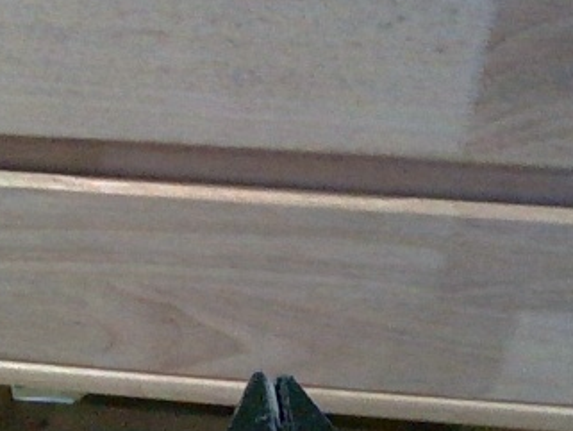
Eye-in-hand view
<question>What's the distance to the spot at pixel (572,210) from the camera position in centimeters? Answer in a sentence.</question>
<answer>In camera coordinates, the spot at pixel (572,210) has a depth of 38.3 centimetres.</answer>
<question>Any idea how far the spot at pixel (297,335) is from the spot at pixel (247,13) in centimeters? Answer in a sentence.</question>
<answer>The real-world distance between the spot at pixel (297,335) and the spot at pixel (247,13) is approximately 18.6 centimetres.</answer>
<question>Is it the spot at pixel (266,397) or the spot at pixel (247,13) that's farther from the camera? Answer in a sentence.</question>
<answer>As for the spot at pixel (266,397) and the spot at pixel (247,13), the farther away is the spot at pixel (247,13).</answer>
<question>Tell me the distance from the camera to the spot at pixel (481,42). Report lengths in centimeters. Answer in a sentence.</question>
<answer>The spot at pixel (481,42) lies at roughly 32.6 centimetres from the camera.</answer>
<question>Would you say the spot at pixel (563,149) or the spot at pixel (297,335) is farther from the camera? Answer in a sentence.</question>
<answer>Between the spot at pixel (563,149) and the spot at pixel (297,335), the greater distance from the camera belongs to the spot at pixel (297,335).</answer>
